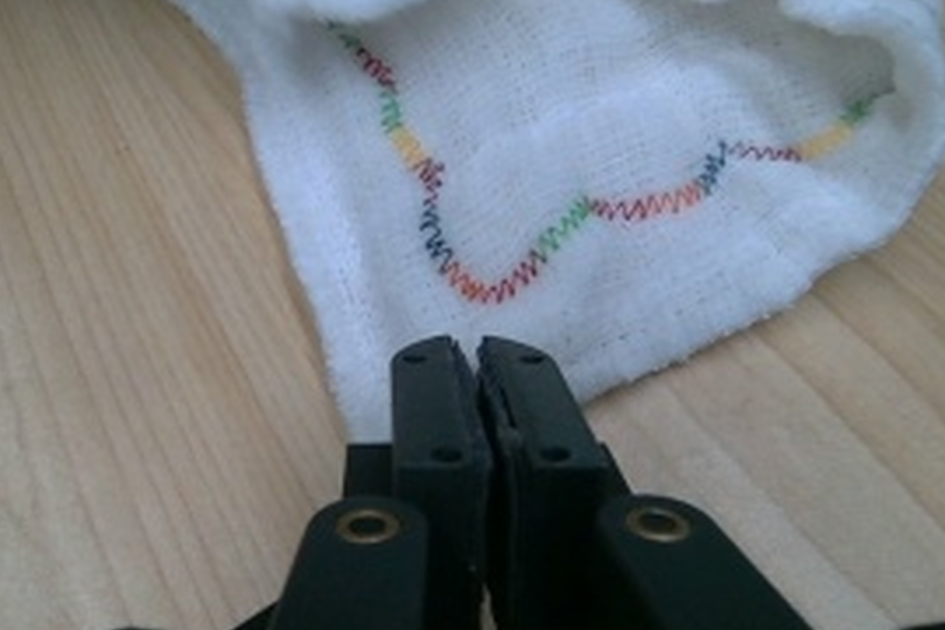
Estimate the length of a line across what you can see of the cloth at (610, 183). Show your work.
Physical size ≈ 10.7 cm
Opposite edges: (267, 183), (925, 183)
Size in the image = 925 − 267 = 658 px
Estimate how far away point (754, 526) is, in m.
0.113
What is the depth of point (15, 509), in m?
0.113
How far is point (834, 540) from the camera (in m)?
0.112
